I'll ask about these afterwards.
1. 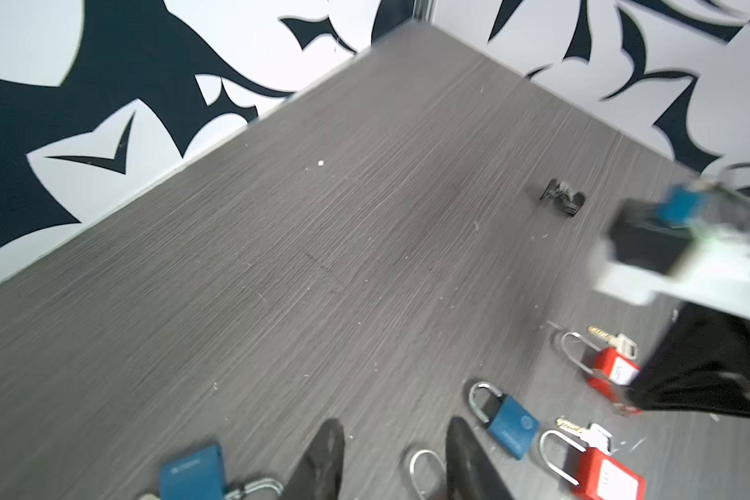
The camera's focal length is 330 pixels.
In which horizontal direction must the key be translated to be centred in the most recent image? Left.
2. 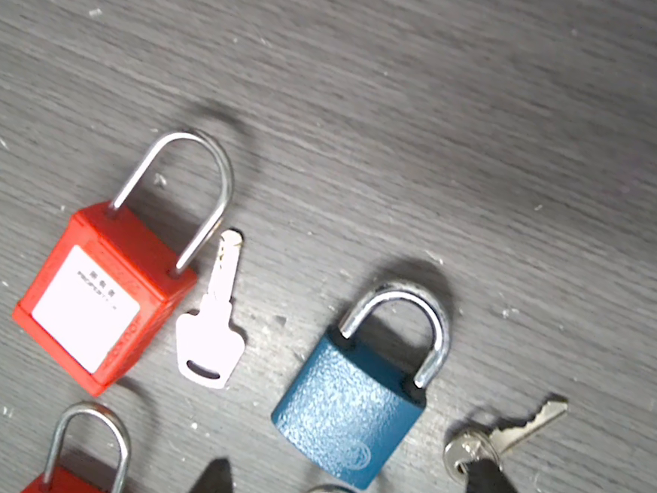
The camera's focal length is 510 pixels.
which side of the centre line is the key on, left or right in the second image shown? Left.
